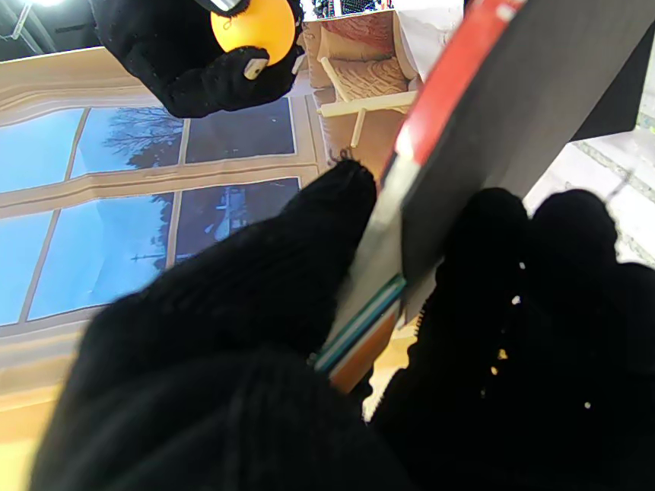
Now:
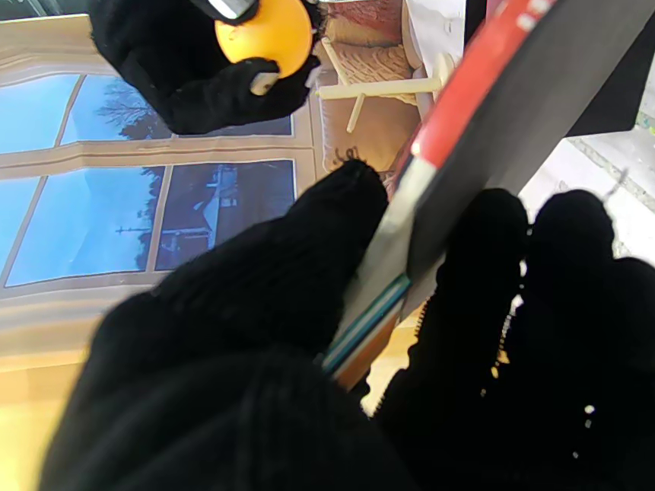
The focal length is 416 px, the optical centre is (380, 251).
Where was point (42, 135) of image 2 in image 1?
[52, 170]
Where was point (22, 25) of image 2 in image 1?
[23, 64]
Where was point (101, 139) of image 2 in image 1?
[110, 170]
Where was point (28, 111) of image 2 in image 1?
[36, 147]
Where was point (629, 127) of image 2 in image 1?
[631, 128]
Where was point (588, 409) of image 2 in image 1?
moved
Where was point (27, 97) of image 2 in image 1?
[34, 134]
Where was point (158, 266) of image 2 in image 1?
hidden
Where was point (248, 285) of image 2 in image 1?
on the gripper
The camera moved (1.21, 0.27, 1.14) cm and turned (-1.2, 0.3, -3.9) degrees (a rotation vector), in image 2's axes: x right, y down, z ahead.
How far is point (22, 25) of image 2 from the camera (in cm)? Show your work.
Same point in image 1: (23, 64)
Lens distortion: too large to triangulate
Depth ≈ 94.7 cm
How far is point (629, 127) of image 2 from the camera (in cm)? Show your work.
Same point in image 1: (631, 128)
Lens distortion: small
Without the rotation = (631, 128) rotated by (1.2, -0.3, 3.9) degrees = (638, 136)
Parallax in x = 638 - 629 = 9 px, too small to triangulate
Depth ≈ 26.3 cm
